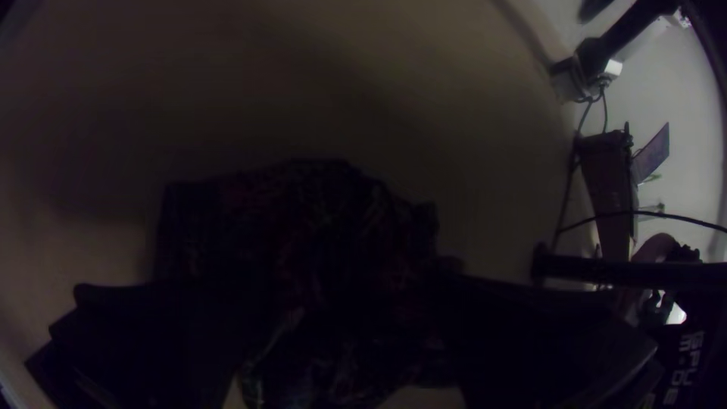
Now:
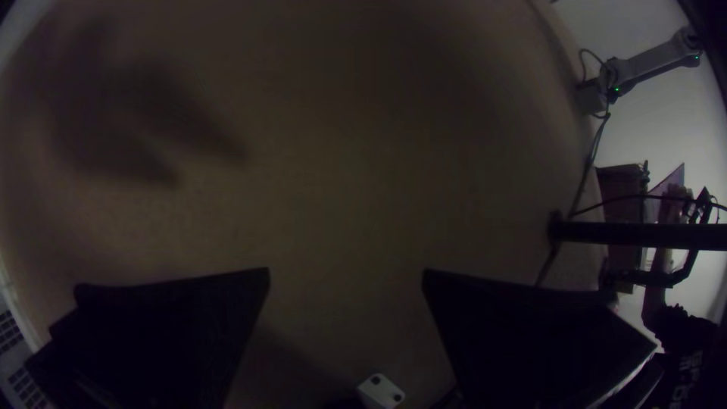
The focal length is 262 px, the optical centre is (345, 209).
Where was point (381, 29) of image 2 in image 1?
[281, 99]
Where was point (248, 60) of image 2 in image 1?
[126, 214]
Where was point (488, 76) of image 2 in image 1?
[445, 111]
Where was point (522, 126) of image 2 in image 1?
[494, 164]
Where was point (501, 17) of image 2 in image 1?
[454, 10]
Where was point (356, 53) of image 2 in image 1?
[249, 157]
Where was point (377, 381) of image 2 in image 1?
out of view
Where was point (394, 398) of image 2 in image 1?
out of view
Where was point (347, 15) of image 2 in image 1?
[231, 92]
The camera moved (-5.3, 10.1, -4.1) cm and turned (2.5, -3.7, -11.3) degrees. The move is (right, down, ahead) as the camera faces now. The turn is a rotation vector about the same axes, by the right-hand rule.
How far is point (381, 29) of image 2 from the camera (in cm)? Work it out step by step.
Match in image 1: (281, 99)
Lens distortion: too large to triangulate
Depth ≈ 20.9 cm
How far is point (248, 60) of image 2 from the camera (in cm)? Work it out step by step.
Match in image 1: (126, 214)
Lens distortion: too large to triangulate
Depth ≈ 17.5 cm
